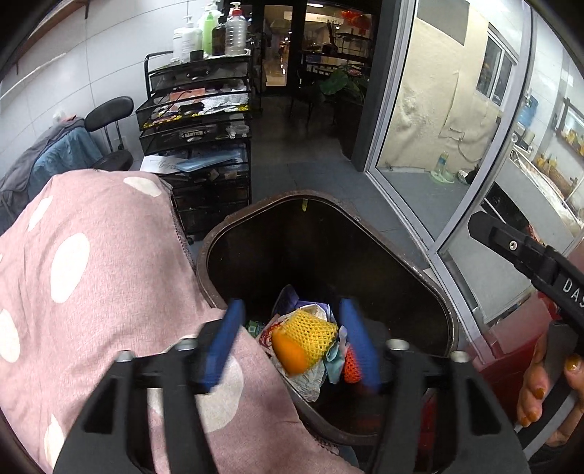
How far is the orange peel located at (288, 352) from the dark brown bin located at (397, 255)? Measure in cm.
23.4 cm
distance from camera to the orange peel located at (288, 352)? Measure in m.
0.347 m
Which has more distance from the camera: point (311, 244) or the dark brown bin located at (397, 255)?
point (311, 244)
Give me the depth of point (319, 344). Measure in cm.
33.3 cm
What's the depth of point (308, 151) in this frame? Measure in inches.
72.9 in
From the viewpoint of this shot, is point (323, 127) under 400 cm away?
yes
